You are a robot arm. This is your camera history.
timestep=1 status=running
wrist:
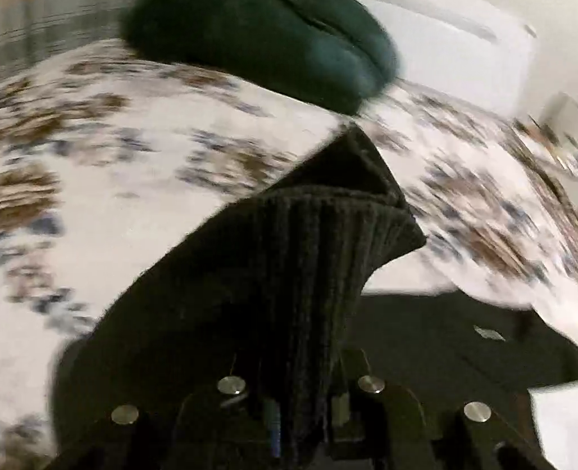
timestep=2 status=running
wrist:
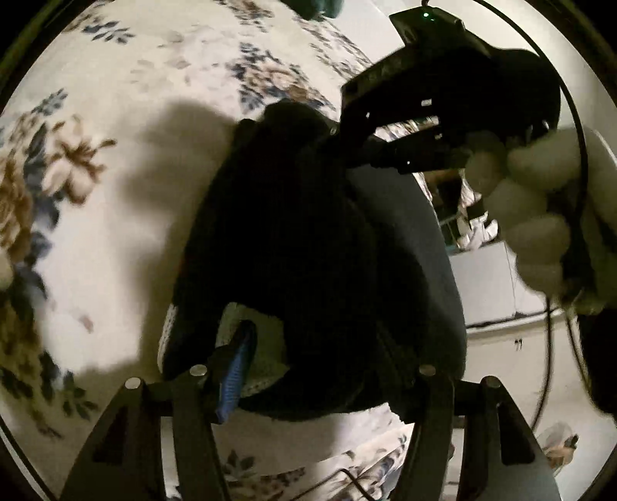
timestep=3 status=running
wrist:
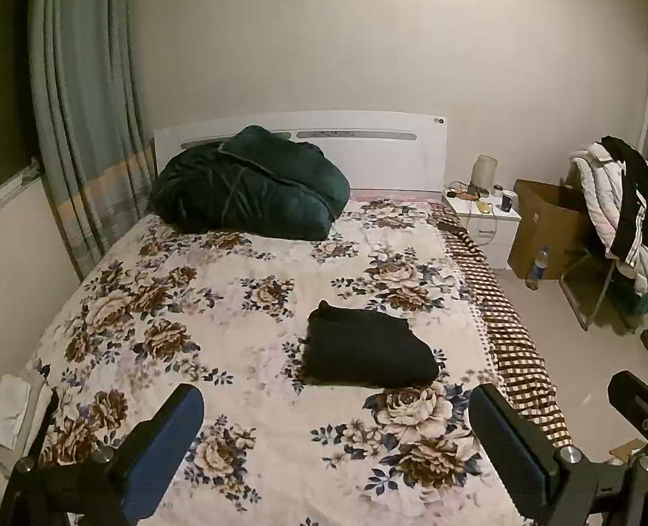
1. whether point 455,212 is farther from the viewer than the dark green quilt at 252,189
yes
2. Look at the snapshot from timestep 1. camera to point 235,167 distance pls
It's about 55.2 centimeters away.
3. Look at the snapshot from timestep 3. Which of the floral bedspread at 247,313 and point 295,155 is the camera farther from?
Point 295,155 sits farther back.
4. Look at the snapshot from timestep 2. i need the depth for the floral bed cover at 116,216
10.6 centimeters or so.
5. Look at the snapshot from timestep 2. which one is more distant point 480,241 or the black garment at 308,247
Looks like point 480,241.
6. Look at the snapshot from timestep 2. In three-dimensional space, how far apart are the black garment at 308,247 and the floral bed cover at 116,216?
Estimated: 11.8 centimeters.
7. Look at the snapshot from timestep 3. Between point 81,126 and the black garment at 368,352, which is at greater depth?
Point 81,126 is the more distant one.
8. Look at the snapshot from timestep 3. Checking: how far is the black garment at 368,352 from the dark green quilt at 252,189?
Looks like 86.0 centimeters.
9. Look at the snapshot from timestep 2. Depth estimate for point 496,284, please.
The camera is 198.8 centimeters from point 496,284.
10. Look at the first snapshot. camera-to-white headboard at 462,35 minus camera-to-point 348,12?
I'd say 21.8 centimeters.
